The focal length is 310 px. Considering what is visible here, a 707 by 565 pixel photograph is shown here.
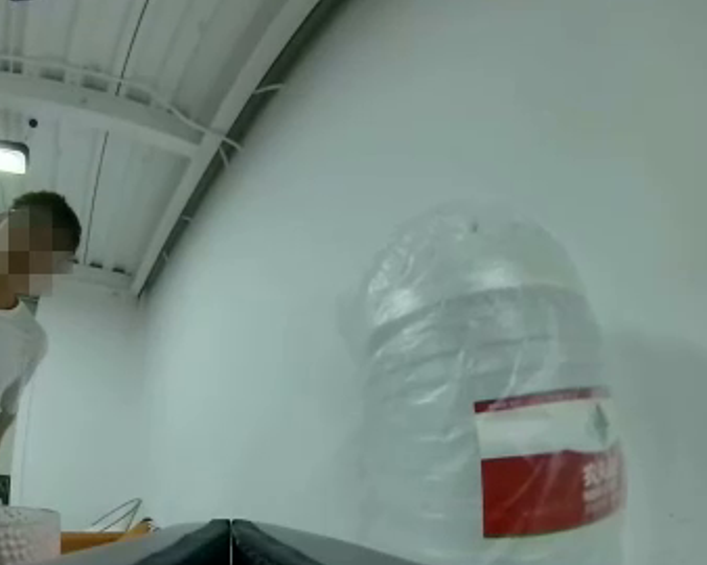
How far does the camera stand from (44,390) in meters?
1.641

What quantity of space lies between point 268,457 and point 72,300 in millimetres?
2690

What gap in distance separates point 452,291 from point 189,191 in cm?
196.7

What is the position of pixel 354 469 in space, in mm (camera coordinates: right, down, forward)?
(23, 391, 615)

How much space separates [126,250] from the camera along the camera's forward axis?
2.380 meters

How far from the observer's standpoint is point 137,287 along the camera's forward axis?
254.7 centimetres

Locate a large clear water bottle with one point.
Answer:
[494, 425]

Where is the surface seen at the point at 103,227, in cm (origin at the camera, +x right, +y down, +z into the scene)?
(-193.0, -56.7, 206.8)

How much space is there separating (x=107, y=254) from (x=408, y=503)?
3.115m

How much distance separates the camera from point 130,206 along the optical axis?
6.531 ft

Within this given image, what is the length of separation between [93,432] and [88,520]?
744 millimetres

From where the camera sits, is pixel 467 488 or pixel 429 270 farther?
pixel 429 270

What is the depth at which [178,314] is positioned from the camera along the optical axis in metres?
1.767

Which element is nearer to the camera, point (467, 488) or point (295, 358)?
point (467, 488)

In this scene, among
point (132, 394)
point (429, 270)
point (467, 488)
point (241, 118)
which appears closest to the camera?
point (467, 488)

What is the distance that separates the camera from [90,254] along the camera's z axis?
227.9cm

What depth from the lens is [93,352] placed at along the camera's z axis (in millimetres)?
2061

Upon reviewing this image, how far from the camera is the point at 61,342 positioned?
75.54 inches
